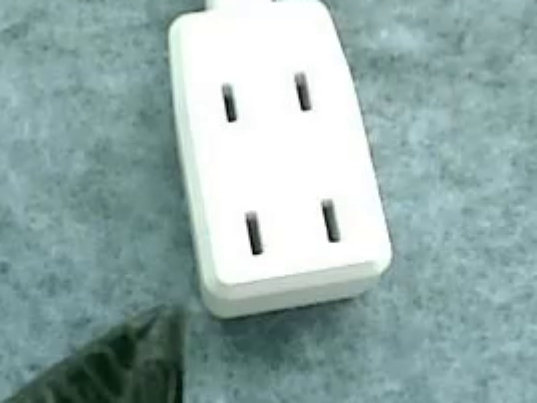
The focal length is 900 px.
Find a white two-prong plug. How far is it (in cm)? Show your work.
Position in the image: (271, 137)
Edges: (181, 157), (363, 127)
Span in the image = sqrt((363 - 181)^2 + (157 - 127)^2) = 184 px
Physical span: about 2.9 cm
Depth = focal length * physical span / span in the image = 900 * 2.9 / 184 = 14.2 cm
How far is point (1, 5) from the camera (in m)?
0.172
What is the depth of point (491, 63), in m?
0.170
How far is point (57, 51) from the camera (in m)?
0.169
